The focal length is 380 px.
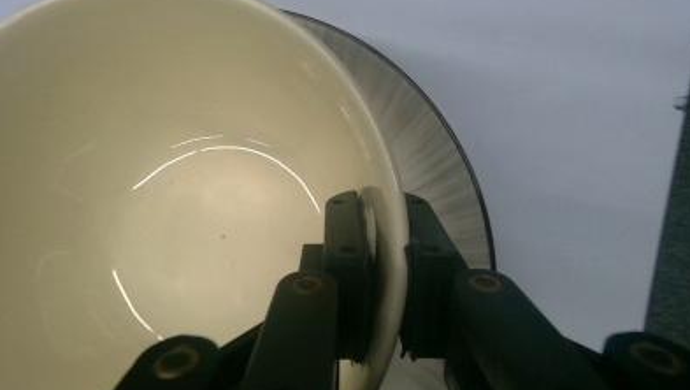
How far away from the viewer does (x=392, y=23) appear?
157mm

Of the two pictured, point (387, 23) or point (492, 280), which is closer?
point (492, 280)

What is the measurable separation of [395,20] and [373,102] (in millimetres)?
47

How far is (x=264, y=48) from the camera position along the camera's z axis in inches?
3.75

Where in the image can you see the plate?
(441, 176)

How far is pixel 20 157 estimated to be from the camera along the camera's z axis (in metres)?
0.133

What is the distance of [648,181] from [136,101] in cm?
19.1

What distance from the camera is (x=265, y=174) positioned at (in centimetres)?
16.4

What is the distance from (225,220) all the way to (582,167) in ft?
0.478

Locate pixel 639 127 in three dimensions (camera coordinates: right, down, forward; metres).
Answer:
(0.109, -0.025, 0.141)

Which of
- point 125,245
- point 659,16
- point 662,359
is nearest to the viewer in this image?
point 662,359

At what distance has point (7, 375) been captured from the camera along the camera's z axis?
5.21 inches

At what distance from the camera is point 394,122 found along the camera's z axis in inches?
5.13

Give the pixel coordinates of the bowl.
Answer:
[162, 199]

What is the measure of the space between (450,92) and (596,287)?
0.090 meters

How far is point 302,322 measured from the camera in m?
0.061

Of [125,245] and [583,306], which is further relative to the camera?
[125,245]

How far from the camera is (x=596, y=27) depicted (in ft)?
0.480

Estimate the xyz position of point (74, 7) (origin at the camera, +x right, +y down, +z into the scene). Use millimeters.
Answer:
(-69, -48, 96)
